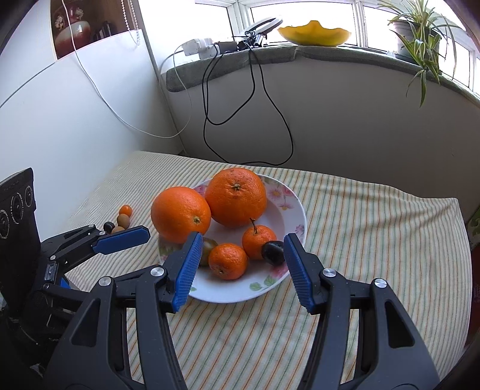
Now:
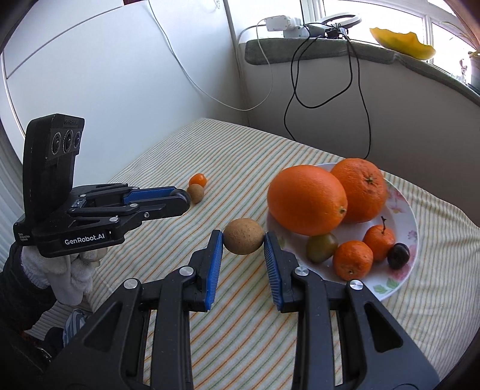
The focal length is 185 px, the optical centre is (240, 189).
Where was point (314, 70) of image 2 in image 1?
[223, 87]
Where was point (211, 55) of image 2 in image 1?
[136, 92]
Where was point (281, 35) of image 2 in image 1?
[197, 58]
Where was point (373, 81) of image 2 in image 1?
[279, 82]
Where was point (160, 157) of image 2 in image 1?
[103, 194]
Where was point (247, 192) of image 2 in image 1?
hidden
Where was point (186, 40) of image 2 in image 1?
[111, 83]
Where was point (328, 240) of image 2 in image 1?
[205, 246]
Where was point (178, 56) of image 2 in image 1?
[107, 99]
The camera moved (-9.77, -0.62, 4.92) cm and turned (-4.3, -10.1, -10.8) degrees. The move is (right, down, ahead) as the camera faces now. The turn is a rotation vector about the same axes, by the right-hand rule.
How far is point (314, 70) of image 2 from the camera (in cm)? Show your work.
In image 1: (223, 87)
Lens distortion: too large to triangulate
Depth ≈ 36.0 cm
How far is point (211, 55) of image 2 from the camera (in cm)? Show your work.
In image 1: (136, 92)
Lens distortion: too large to triangulate
Depth ≈ 42.8 cm
